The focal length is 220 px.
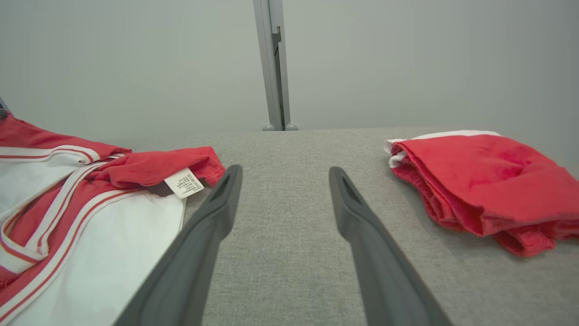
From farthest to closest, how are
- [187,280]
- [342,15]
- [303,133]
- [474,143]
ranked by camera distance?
1. [342,15]
2. [303,133]
3. [474,143]
4. [187,280]

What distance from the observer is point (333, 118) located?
0.655 meters

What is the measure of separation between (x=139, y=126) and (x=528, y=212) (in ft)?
2.913

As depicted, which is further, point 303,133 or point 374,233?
point 303,133

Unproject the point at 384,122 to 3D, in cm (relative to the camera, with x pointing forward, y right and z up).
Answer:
(64.2, 28.0, 11.1)

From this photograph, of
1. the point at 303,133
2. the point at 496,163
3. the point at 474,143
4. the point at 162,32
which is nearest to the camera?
the point at 496,163

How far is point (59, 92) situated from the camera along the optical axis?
2.245ft

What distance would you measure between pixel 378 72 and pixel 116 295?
637 mm

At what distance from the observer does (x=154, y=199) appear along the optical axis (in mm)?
227

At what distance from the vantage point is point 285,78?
0.608 m

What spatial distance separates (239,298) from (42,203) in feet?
0.757

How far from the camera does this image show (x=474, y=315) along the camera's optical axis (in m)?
0.130

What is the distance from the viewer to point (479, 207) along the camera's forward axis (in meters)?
0.141

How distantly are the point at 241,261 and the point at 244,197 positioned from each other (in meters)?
0.072

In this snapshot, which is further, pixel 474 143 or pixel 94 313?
pixel 474 143

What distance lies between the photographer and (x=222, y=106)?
665 millimetres

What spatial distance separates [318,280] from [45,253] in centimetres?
23.2

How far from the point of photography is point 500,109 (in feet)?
1.897

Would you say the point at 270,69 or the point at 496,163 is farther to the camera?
the point at 270,69

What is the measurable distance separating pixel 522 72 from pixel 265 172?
27.68 inches

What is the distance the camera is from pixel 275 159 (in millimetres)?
290

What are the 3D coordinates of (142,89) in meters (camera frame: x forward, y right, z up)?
(0.658, -0.436, 0.212)

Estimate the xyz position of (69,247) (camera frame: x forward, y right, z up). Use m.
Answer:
(0.182, -0.186, -0.074)
